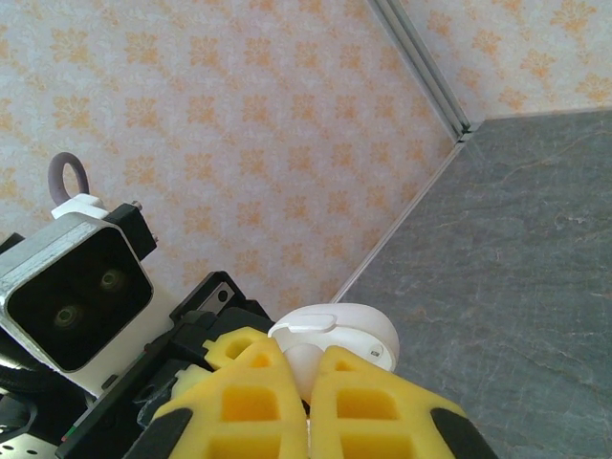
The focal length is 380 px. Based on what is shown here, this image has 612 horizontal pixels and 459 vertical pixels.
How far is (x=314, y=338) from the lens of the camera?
0.11 meters

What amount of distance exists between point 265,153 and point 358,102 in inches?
8.76

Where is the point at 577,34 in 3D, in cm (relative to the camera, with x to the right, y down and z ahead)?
(39.2, -28.1, 54.4)

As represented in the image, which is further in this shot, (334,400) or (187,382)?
(187,382)

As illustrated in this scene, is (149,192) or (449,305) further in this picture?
(149,192)

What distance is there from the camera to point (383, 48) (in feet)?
2.48

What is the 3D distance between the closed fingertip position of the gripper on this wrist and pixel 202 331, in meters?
0.08

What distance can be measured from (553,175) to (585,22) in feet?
0.71

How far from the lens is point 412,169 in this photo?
843 millimetres

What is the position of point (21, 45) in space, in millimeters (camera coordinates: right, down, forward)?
(-398, -249, 511)

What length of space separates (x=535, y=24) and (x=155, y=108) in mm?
611

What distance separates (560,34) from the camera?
1.839 ft

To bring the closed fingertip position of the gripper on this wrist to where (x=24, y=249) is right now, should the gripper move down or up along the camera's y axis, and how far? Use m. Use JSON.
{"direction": "up", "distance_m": 0.028}

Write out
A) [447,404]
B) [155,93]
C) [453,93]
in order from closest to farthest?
[447,404] → [155,93] → [453,93]

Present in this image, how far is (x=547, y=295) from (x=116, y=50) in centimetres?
68.8

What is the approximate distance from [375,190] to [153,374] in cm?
70.4

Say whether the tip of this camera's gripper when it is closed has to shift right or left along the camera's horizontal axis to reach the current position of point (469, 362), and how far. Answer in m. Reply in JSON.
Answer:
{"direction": "right", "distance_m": 0.198}

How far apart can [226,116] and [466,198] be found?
448 mm

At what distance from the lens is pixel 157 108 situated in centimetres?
59.8

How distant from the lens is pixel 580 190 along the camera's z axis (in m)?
0.52

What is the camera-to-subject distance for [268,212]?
2.338 ft

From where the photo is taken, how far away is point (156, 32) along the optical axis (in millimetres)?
578

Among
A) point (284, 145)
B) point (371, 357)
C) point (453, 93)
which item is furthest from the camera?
point (453, 93)

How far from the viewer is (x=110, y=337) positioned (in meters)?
0.14

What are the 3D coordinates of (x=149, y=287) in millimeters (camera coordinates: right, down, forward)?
(-64, 24, 149)

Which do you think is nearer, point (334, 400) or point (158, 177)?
point (334, 400)

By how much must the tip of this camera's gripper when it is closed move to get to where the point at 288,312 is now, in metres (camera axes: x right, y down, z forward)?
(-0.045, 0.141, 0.677)
